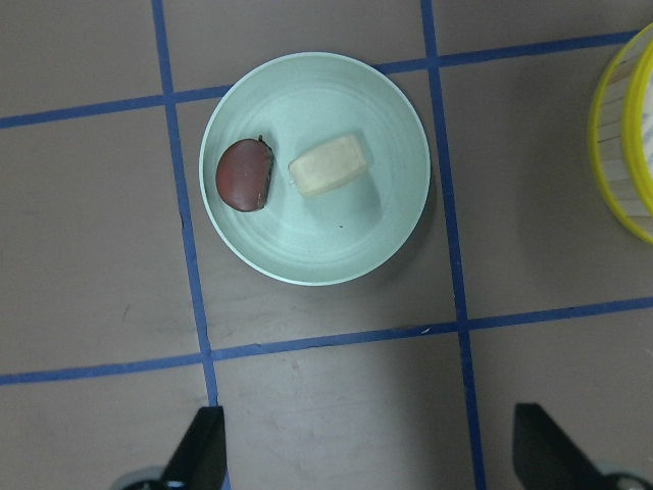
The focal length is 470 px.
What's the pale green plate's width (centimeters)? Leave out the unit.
20.0
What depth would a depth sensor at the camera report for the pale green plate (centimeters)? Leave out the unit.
42.5
